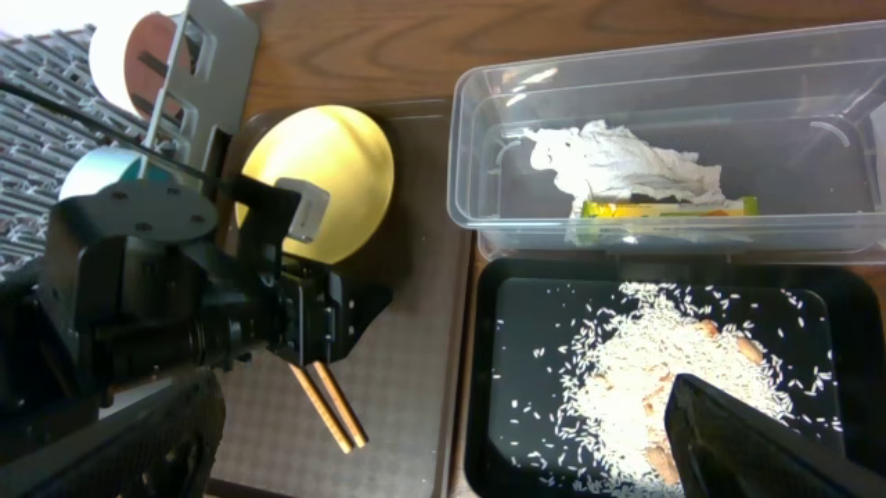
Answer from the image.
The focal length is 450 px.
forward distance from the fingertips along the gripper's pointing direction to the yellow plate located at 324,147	422 mm
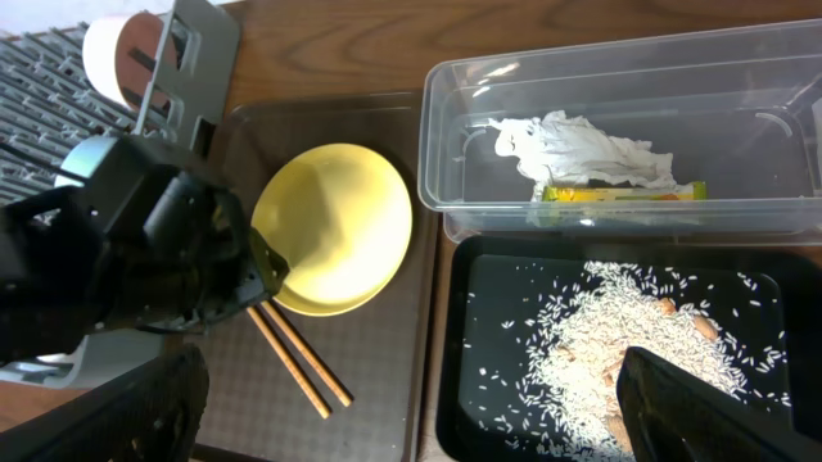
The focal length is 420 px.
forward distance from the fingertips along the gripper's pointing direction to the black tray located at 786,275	211 mm
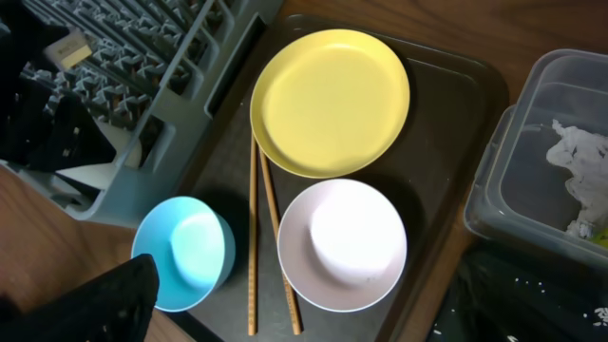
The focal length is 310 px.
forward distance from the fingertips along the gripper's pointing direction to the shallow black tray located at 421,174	220 mm
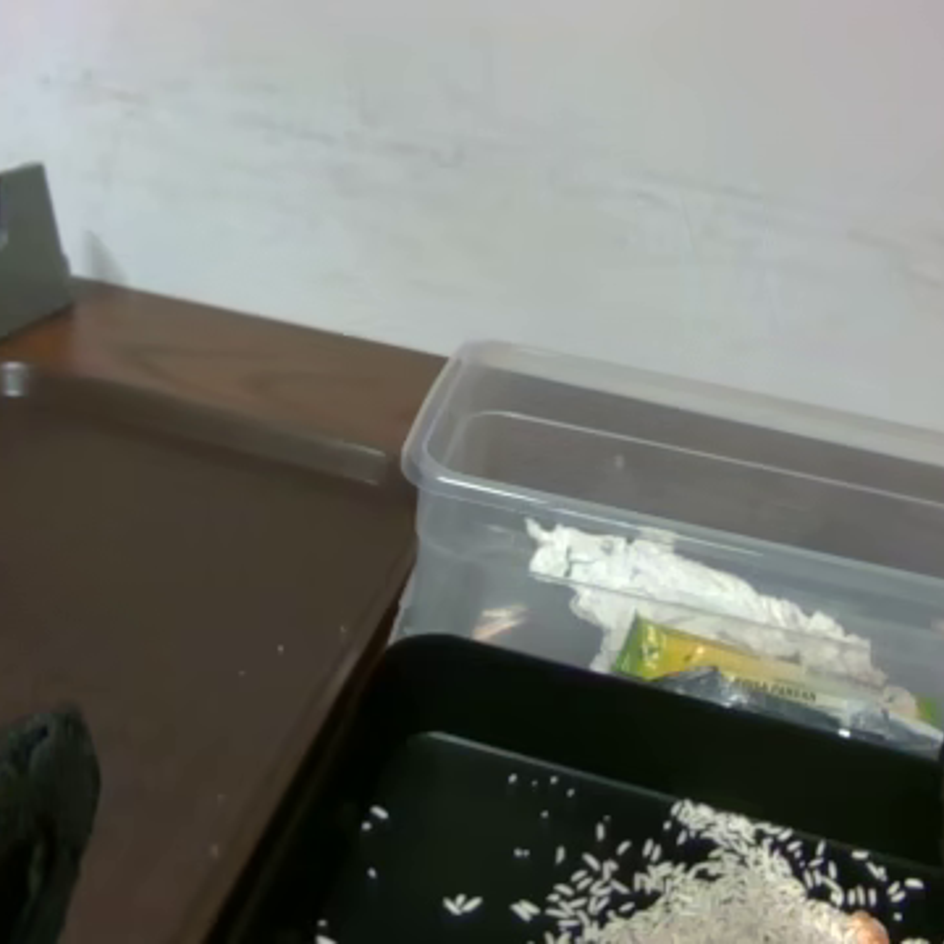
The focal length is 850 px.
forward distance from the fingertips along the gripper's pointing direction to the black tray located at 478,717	174 mm
